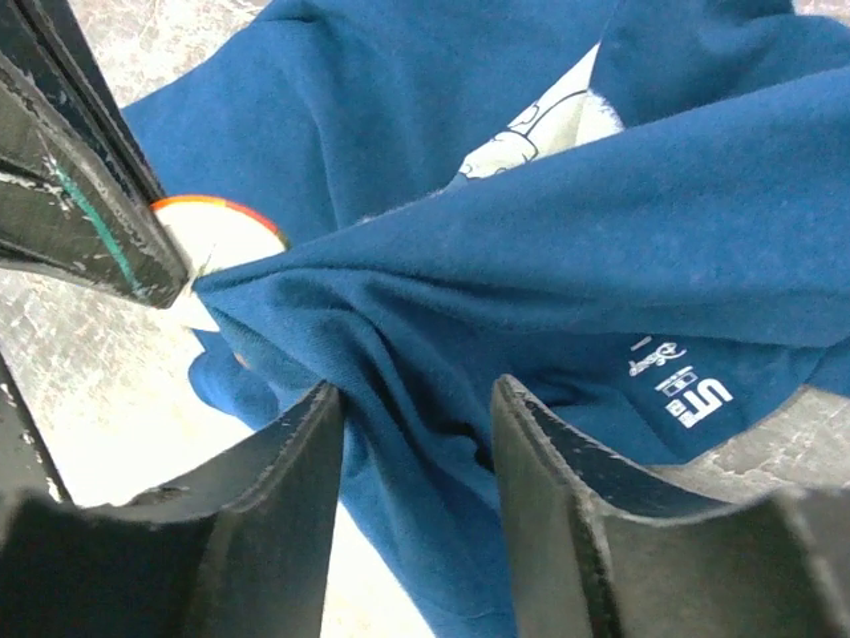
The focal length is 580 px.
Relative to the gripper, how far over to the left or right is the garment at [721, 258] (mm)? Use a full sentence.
The horizontal offset in the image from the tool tip to the garment at [721, 258] is 85 mm right.
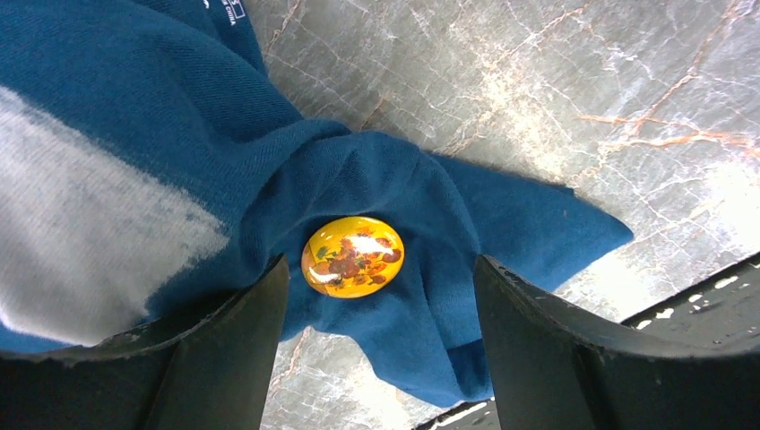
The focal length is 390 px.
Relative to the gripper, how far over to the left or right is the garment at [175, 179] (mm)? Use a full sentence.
The horizontal offset in the image from the tool tip to the garment at [175, 179] is 47 mm left.
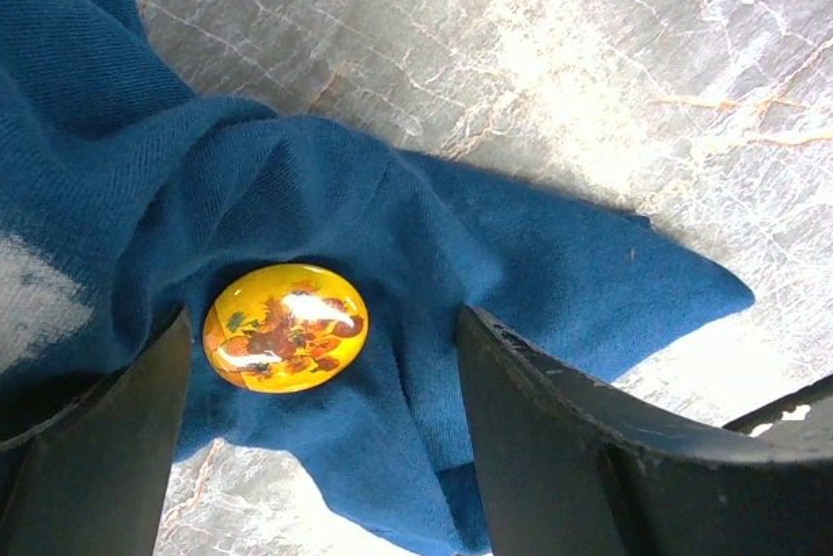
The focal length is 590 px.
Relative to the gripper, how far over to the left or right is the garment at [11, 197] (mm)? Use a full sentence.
The horizontal offset in the image from the tool tip to the garment at [11, 197] is 38 mm left.
